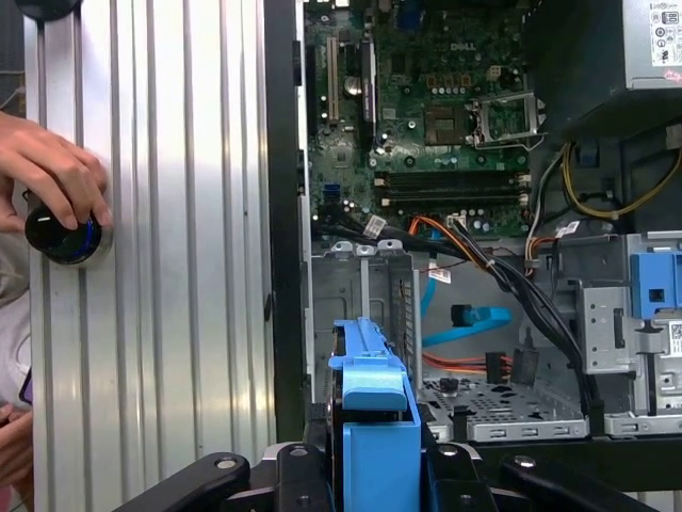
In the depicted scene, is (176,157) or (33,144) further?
(176,157)

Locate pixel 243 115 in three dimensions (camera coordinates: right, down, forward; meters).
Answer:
(-0.104, -0.158, 0.460)

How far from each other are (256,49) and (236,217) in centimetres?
18.6

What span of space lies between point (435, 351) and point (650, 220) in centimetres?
24.9

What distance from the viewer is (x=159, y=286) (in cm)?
45.4

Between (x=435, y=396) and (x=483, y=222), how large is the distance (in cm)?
18.9

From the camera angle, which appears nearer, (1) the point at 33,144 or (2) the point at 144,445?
(1) the point at 33,144

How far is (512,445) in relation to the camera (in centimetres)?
28.6

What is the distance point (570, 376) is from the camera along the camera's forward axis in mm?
343

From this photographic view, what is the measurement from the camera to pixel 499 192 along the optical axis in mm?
433

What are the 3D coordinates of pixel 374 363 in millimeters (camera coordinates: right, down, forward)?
(12, 33, 136)

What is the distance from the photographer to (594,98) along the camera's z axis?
0.34m

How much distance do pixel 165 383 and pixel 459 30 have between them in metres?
0.49

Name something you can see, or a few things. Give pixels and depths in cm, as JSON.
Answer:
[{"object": "smooth blue plastic bracket", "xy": [373, 428], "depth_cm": 11.6}]

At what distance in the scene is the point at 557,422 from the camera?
0.29m

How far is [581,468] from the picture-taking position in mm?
281

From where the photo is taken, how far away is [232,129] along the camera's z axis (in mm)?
460

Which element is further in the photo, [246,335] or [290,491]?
[246,335]
